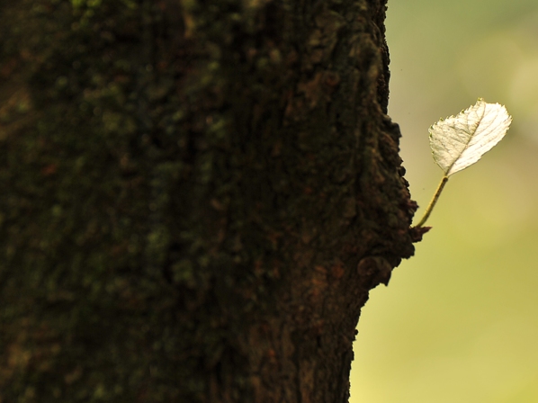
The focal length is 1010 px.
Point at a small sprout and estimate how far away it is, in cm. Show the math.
Position in the image: (465, 140)
Edge pixels: (415, 226), (497, 103)
Size in the image = √((497 - 415)² + (226 - 103)²) = 148 px
Real size ≈ 4.7 cm
Distance = focal length × real size / size in the image = 1010 × 4.7 / 148 = 32.1 cm
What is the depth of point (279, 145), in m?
0.257
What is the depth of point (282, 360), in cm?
26.2
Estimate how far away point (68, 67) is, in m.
0.238
